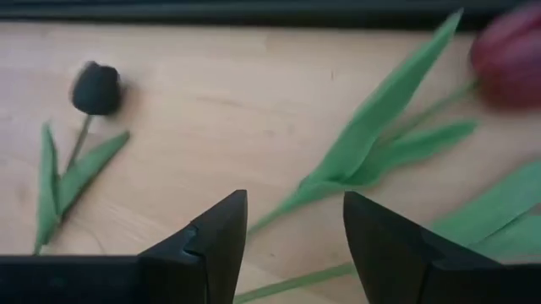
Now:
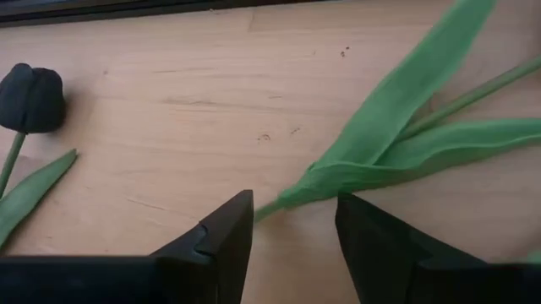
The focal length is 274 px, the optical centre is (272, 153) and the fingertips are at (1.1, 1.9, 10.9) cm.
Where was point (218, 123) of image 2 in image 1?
[236, 119]
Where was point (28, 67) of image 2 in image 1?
[97, 65]
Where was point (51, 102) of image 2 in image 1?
[111, 93]
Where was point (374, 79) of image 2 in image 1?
[354, 99]
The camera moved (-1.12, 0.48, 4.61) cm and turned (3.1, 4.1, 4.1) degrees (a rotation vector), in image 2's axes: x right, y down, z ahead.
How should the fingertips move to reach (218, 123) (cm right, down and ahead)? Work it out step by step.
Same point in image 1: (236, 119)
Lens distortion: small
With the camera's turn undone = (236, 119) rotated by (-3.1, -4.1, -4.1) degrees = (214, 137)
Parallax in y = 137 - 123 = 14 px
Pixels from centre = 137 - 153 = -16 px
Depth = (focal length * move down - pixels from centre * move ahead) / parallax = (274 * 0.48 - (-16) * 4.61) / 14 = (131.52 - (-73.76)) / 14 = 205.28 / 14 = 14.7 cm
Right of the camera = (x - centre x) * depth / focal length = (218 - 272) * 14.7 / 274 = -2.9 cm
Down from the camera = (y - centre y) * depth / focal length = (123 - 153) * 14.7 / 274 = -1.6 cm
From the fingertips = (right, down, depth) - fingertips = (-2.9, -1.6, 14.7) - (1.1, 1.9, 10.9) = (-4.0, -3.5, 3.8) cm
Between the fingers? no
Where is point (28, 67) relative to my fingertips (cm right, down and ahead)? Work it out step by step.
Same point in image 1: (97, 65)
Lens distortion: small
With the camera's turn undone = (97, 65) rotated by (-3.1, -4.1, -4.1) degrees = (65, 91)
Parallax in x = 65 - 28 = 37 px
Pixels from centre = 65 - 272 = -207 px
Depth = (focal length * move right - pixels from centre * move ahead) / parallax = (274 * (-1.12) - (-207) * 4.61) / 37 = (-306.88 - (-954.27)) / 37 = 647.39 / 37 = 17.5 cm
Right of the camera ≈ -15.8 cm
Down from the camera ≈ -5.6 cm
From the fingertips = (right, down, depth) - fingertips = (-15.8, -5.6, 17.5) - (1.1, 1.9, 10.9) = (-16.9, -7.5, 6.6) cm
Between the fingers? no
